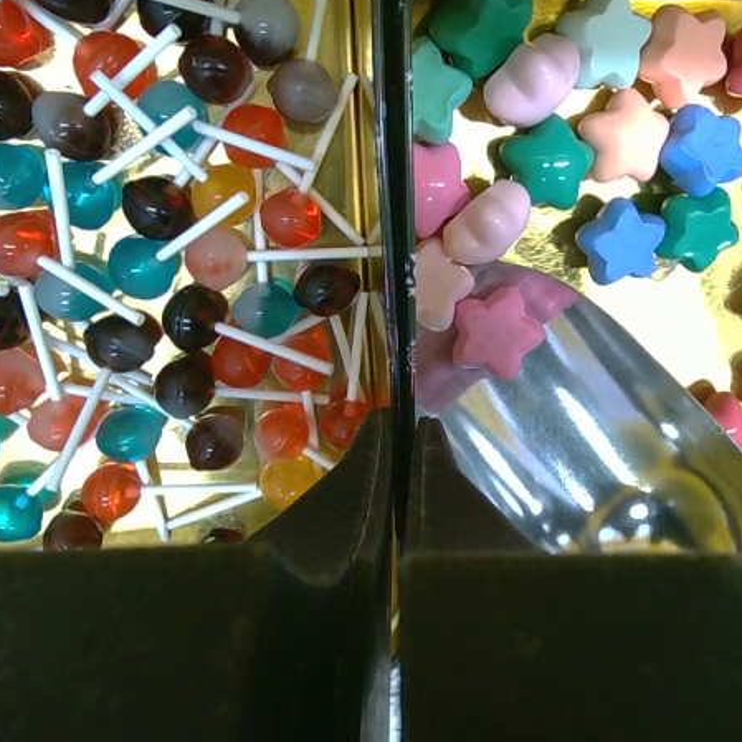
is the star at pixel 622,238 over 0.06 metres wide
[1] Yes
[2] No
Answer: 2
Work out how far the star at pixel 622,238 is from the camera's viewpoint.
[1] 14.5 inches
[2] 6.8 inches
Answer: 2
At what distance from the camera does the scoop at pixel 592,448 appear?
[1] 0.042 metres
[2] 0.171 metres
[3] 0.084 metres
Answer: 2
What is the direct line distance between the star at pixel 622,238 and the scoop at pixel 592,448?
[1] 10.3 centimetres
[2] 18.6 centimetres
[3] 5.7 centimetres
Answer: 3
